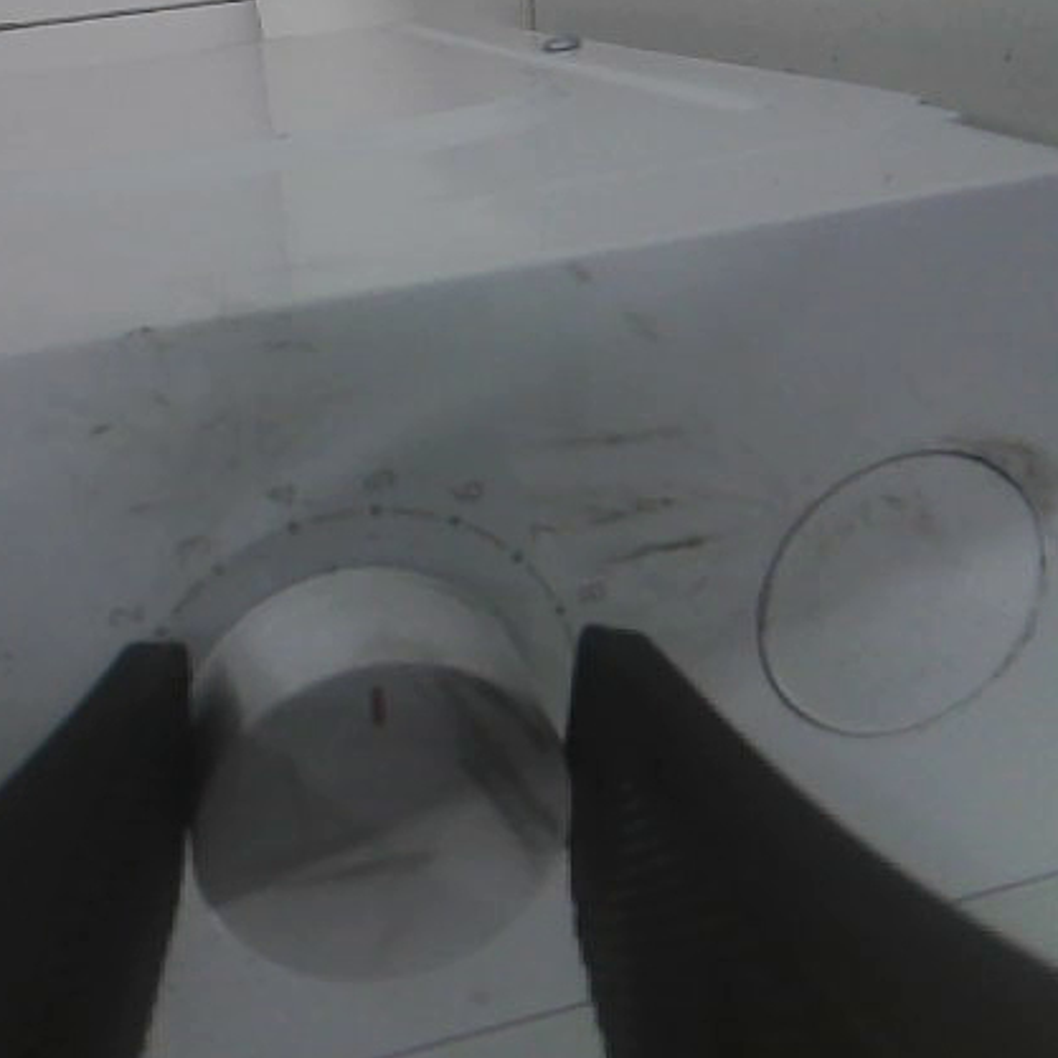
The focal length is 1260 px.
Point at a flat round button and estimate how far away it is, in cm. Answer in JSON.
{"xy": [899, 594], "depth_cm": 14.4}
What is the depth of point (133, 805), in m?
0.093
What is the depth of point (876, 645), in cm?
14.5
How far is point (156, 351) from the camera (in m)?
0.118
